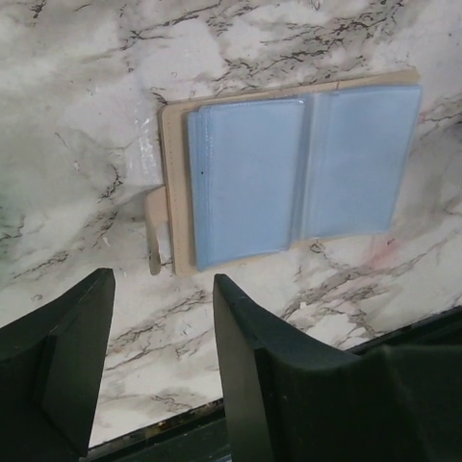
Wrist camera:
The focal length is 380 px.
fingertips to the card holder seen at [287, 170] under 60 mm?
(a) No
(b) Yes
(a)
